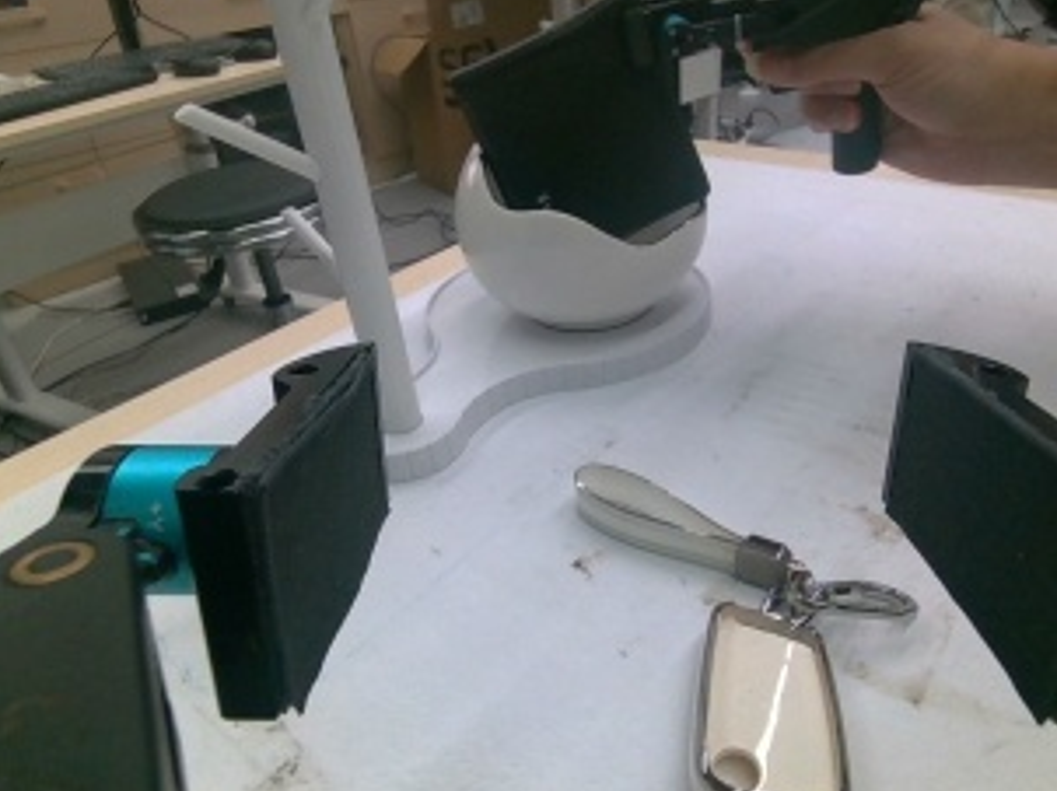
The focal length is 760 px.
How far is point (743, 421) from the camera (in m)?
0.355
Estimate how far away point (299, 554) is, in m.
0.076
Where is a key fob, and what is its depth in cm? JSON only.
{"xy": [768, 729], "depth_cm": 21.0}
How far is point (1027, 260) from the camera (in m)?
0.478
